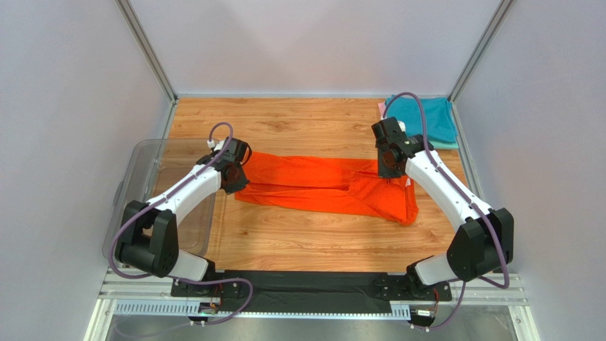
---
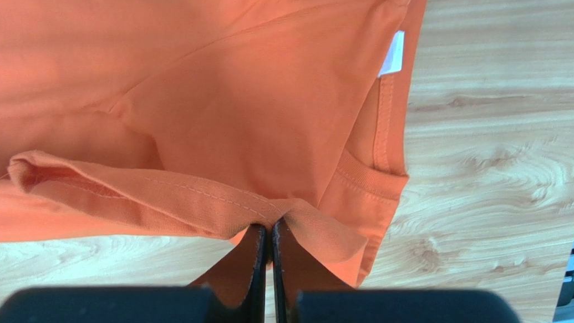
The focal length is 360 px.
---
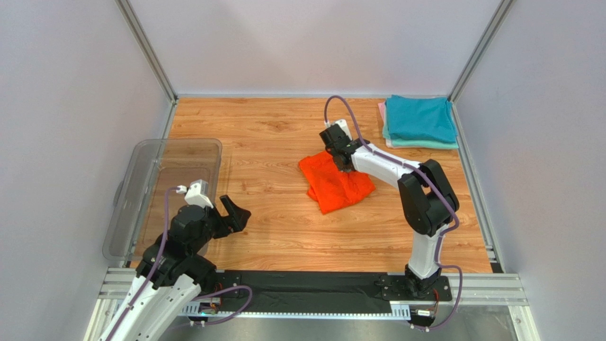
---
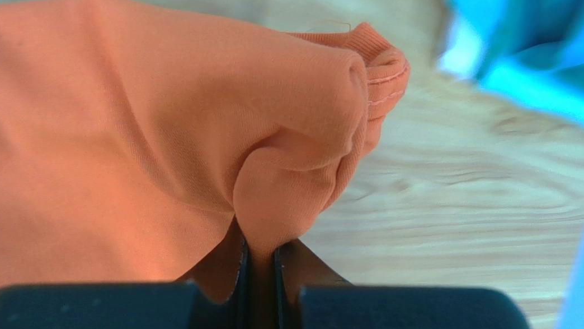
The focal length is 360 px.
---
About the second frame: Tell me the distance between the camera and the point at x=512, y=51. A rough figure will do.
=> Looks like 29 centimeters.
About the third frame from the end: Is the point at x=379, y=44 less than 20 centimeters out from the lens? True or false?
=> false
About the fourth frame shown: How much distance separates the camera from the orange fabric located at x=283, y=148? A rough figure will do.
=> Close to 11 centimeters.
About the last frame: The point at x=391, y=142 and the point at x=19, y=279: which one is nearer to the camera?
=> The nearer one is the point at x=19, y=279.
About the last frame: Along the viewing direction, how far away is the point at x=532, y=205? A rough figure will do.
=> It's about 35 centimeters away.
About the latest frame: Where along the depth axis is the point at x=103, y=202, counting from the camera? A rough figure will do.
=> About 17 centimeters from the camera.
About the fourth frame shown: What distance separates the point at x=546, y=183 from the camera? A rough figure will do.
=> It's about 35 centimeters away.
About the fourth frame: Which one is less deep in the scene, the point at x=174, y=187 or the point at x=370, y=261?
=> The point at x=174, y=187, it seems.
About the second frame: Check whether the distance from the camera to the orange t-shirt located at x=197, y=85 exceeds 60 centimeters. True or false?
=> false
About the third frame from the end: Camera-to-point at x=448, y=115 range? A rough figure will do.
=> 30 centimeters.
